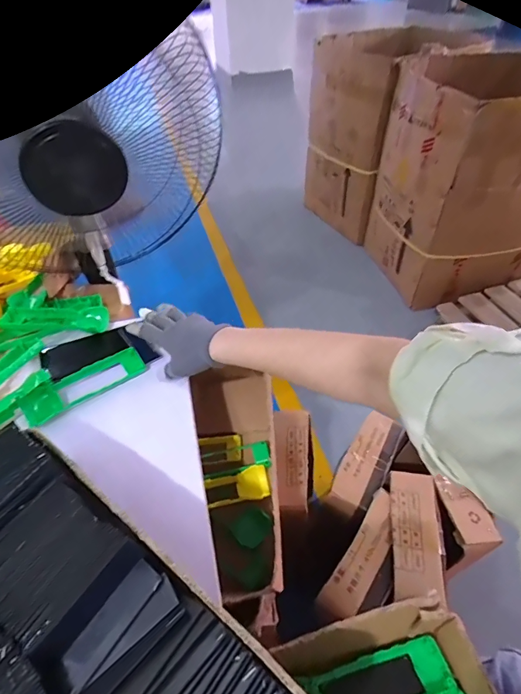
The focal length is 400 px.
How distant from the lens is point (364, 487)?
0.712m

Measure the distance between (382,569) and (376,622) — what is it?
0.291 m

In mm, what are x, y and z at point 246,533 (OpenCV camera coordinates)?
(-21, 277, 589)

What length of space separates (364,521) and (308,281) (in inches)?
46.04

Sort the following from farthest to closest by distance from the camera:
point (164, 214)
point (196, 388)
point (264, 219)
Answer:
point (264, 219) → point (164, 214) → point (196, 388)

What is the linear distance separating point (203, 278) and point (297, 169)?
0.738 metres

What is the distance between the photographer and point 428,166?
1.189 m

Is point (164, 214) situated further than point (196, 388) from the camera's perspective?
Yes

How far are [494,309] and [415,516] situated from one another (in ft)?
3.361

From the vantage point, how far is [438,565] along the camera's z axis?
61.7cm

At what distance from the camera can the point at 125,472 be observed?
1.564 feet

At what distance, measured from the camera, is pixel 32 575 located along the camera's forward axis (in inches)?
12.48

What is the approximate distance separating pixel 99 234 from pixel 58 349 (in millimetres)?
214

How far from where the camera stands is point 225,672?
27.0 cm

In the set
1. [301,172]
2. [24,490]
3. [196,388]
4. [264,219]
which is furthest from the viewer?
[301,172]

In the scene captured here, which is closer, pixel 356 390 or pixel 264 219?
pixel 356 390

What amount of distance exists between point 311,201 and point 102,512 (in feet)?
6.056

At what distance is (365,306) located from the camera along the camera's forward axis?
1.556m

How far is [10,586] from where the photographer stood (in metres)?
0.313

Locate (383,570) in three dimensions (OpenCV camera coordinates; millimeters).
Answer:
(192, 349, 619)

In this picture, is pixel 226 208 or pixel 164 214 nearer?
pixel 164 214

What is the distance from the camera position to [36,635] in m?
0.291

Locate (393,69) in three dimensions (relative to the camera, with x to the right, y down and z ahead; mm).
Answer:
(405, -843, 1208)
